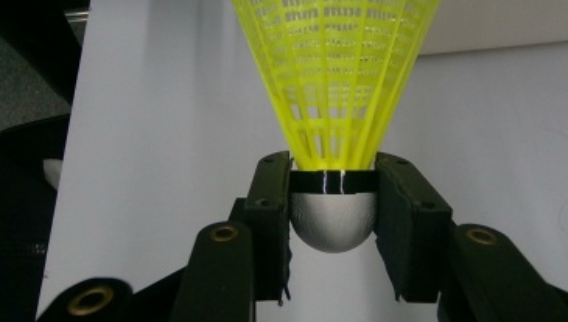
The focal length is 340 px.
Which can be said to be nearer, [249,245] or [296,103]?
[249,245]

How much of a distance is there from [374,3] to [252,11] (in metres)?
0.030

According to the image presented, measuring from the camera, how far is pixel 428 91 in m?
0.221

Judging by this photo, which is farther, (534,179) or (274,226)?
(534,179)

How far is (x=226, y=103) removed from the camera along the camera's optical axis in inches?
9.13

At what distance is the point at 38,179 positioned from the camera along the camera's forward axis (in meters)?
0.285

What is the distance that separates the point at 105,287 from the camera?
6.0 centimetres

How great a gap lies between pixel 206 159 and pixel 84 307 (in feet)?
0.543

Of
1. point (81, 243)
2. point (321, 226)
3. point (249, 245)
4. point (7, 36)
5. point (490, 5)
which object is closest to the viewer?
point (249, 245)

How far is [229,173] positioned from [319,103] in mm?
135

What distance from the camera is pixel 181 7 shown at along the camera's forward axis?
26.5cm

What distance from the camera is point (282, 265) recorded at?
7.6 cm

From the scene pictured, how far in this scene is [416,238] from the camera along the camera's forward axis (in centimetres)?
7.2

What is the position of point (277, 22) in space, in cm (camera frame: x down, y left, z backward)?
(-3.5, 0.1, -8.4)

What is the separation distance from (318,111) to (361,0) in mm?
29

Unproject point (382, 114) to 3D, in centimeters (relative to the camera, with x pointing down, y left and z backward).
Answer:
(-1.3, -2.7, -9.1)

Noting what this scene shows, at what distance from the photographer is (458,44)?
21.2 centimetres

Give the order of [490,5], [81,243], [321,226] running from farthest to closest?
[81,243] > [490,5] > [321,226]

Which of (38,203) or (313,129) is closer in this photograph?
(313,129)

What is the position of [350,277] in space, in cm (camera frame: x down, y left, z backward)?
(6.5, -3.7, -18.6)

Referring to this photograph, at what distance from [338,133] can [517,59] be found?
205mm

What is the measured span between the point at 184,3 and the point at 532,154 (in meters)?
0.269

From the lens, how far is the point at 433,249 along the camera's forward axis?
73 mm
